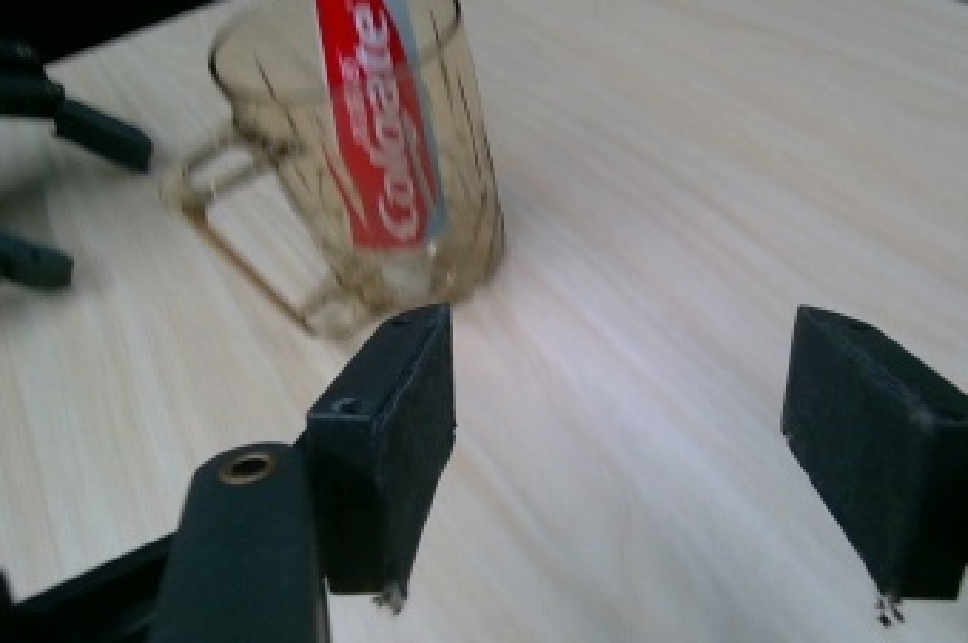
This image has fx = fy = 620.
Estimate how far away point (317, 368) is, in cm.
23.4
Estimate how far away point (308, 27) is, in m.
0.212
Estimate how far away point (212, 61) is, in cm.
18.4
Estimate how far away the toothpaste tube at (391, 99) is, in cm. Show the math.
True span ≈ 2.6 cm
Endpoints: (334, 108), (424, 95)
Span in the image = √((424 − 334)² + (108 − 95)²) = 91 px
Distance from the camera = focal length × true span / span in the image = 620 × 2.6 / 91 = 17.7 cm
